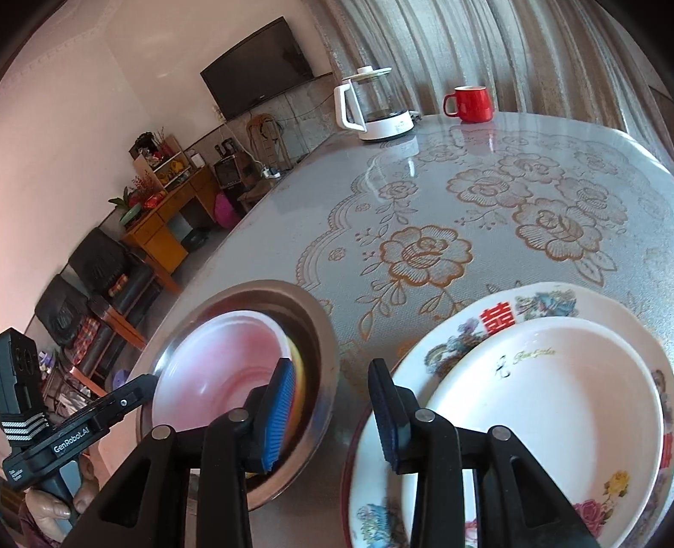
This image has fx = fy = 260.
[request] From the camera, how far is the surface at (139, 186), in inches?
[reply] 85.1 inches.
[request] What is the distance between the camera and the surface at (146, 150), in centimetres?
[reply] 216.8 centimetres.
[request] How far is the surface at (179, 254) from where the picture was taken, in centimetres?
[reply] 238.3 centimetres.
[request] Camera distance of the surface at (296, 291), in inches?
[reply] 6.7 inches.
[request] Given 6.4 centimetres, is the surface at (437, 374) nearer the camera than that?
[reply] Nope.
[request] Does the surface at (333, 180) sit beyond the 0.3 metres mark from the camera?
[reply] Yep.
